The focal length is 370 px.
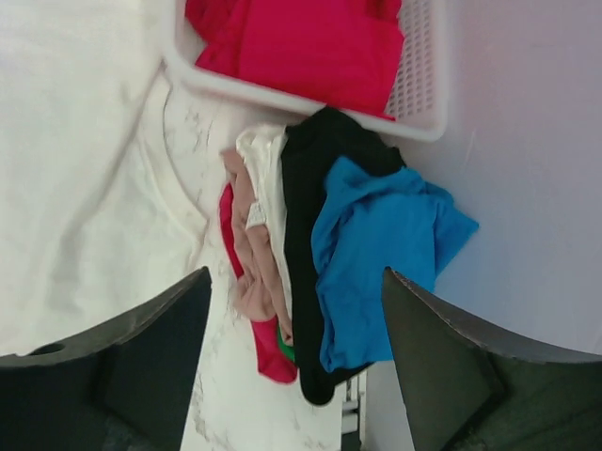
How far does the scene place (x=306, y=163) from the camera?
0.341 m

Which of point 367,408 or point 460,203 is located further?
point 367,408

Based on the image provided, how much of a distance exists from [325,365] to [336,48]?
371 mm

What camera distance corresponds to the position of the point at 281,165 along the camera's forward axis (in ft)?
1.208

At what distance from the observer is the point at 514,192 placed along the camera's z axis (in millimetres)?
378

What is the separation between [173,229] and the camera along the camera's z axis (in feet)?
1.270

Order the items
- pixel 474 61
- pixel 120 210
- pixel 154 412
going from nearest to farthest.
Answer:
pixel 154 412
pixel 120 210
pixel 474 61

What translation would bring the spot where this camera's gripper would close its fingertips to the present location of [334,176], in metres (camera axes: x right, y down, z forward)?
(0.034, -0.066, 0.185)

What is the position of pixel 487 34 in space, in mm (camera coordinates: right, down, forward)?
(220, -225, 425)

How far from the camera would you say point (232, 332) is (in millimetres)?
413

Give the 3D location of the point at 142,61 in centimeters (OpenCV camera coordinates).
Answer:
(-16.7, -17.6, 39.0)

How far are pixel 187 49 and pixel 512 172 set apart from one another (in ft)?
1.234

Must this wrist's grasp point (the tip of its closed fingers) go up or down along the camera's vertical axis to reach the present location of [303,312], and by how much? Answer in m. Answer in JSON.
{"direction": "down", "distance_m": 0.063}

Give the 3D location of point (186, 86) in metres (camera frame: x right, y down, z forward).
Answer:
(-0.126, -0.157, 0.411)

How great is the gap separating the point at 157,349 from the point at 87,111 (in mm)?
352

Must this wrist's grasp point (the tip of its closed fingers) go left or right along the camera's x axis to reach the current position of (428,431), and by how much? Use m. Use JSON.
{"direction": "right", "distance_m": 0.035}

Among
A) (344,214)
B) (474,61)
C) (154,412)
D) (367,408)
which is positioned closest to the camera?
(154,412)

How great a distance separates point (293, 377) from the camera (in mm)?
417

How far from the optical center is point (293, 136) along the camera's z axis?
1.159 feet

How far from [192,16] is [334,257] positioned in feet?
1.002

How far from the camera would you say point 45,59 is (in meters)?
0.348

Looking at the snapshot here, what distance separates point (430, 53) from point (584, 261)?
307mm

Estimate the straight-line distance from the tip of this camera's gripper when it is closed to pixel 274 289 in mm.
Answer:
228

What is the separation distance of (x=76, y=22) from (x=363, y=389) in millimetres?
552

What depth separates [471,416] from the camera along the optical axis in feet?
0.231

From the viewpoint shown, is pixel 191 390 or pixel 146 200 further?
pixel 146 200

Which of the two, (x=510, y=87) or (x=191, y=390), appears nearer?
(x=191, y=390)
